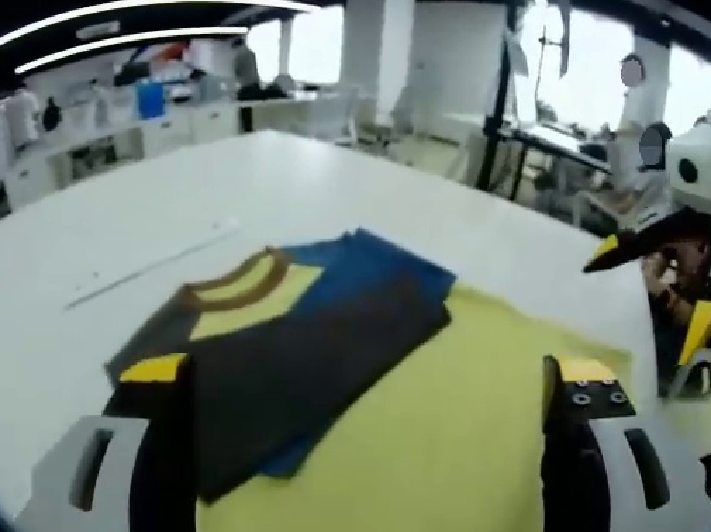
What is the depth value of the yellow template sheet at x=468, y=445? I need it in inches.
7 in
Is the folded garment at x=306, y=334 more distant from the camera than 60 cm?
no
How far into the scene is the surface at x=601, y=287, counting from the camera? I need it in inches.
13 in
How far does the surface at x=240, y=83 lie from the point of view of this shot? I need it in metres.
3.59 m
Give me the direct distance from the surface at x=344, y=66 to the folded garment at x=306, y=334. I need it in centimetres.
471 cm
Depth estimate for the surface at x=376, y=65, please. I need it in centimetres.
347 cm
